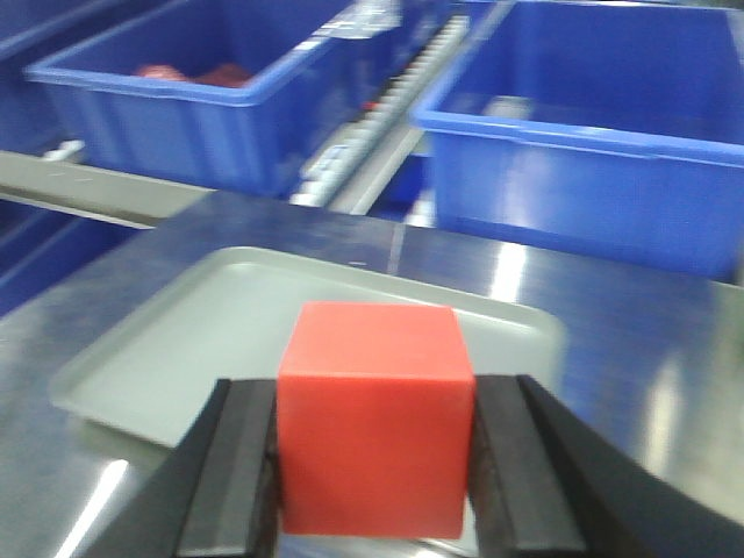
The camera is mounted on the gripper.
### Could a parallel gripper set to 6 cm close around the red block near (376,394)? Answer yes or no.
yes

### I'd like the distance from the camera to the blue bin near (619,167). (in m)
0.557

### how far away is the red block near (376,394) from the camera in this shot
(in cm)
10.0

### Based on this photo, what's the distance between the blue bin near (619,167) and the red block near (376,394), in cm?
52.5

